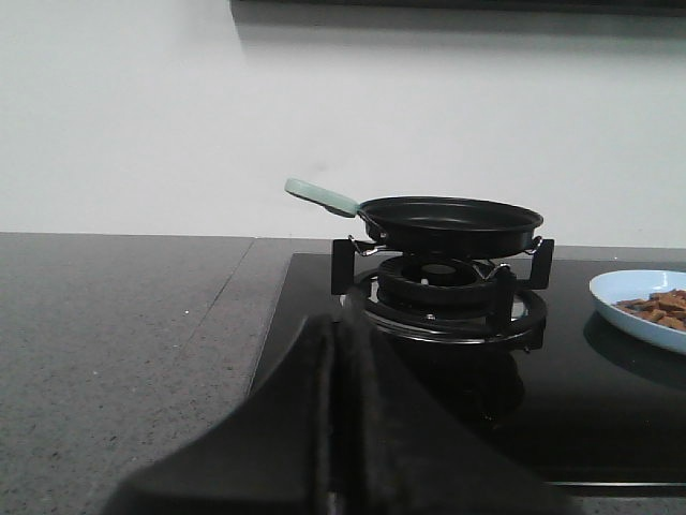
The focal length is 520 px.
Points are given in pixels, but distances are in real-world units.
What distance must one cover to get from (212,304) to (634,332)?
0.361 meters

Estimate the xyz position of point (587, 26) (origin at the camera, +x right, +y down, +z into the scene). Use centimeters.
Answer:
(31.7, -26.9, 68.8)

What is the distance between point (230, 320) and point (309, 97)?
14.11 inches

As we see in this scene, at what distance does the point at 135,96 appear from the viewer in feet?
2.284

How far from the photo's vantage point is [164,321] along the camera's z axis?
1.490 feet

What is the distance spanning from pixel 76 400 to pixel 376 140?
0.501 meters

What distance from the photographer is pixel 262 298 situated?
0.511 m

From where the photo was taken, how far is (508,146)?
0.727 metres

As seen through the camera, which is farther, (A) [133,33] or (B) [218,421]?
(A) [133,33]

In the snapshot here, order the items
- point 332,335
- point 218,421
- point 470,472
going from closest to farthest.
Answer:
point 470,472
point 332,335
point 218,421

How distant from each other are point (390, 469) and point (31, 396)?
1.137 ft

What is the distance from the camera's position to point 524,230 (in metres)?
0.403

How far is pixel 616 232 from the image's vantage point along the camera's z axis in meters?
0.764

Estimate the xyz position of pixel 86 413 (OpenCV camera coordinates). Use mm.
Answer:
(-153, 107, 315)

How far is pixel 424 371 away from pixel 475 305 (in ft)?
0.302

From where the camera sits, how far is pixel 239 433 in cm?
6.8

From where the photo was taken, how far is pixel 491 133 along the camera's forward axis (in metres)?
0.721

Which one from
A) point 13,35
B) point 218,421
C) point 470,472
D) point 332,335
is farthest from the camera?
point 13,35

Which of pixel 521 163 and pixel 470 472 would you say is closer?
pixel 470 472

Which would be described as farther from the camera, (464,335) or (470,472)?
(464,335)

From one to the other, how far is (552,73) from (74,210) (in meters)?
0.678

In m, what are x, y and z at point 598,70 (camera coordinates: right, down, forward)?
(0.338, -0.217, 0.703)

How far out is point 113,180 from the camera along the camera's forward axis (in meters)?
0.727
